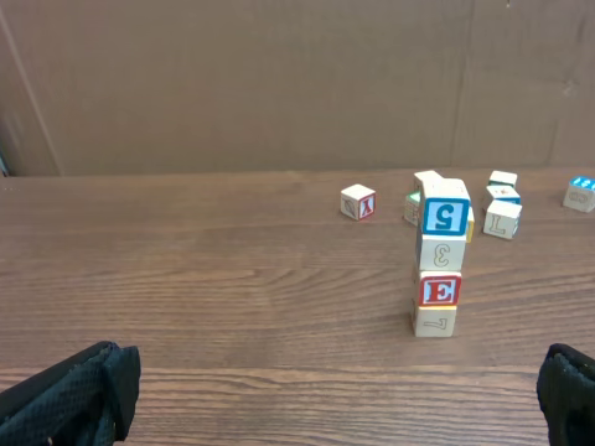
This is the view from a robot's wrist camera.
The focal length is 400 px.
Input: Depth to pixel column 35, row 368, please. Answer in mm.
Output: 320mm.
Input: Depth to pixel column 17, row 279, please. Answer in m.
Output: 0.427m.
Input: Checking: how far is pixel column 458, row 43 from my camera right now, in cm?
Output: 51.8cm.
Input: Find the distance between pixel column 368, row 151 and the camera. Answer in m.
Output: 0.612m.
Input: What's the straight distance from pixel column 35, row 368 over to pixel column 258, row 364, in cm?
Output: 17.2cm.
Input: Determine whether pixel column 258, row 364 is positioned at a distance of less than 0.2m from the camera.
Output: Nope.
